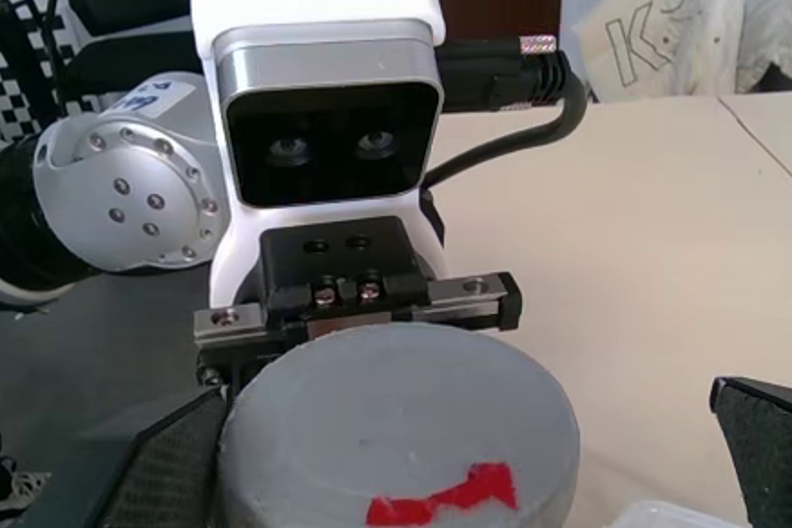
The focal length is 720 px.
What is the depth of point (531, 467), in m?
0.084
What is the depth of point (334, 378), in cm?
10.2
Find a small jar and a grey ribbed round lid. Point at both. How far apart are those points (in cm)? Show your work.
Small jar: at (397, 469), depth ≈ 8.4 cm
Grey ribbed round lid: at (385, 410), depth ≈ 9.4 cm
Offset in the image plane ≈ 0.6 cm
Depth offset = 9.4 - 8.4 = 1.0 cm
Distance = sqrt(offset in the image plane^2 + depth offset^2) = sqrt(0.6^2 + 1.0^2) = 1.2 cm
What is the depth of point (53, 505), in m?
0.064
